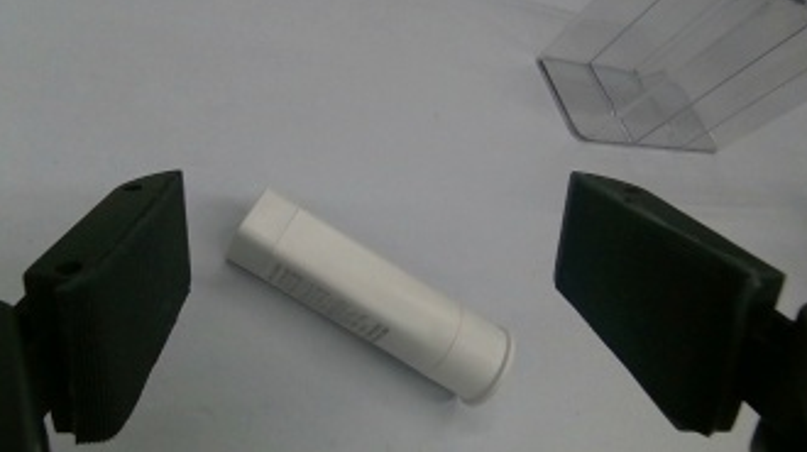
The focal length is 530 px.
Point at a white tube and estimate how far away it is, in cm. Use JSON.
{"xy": [372, 296], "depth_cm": 15.6}
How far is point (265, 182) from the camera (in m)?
0.185
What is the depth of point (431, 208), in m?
0.210
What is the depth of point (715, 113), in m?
0.278
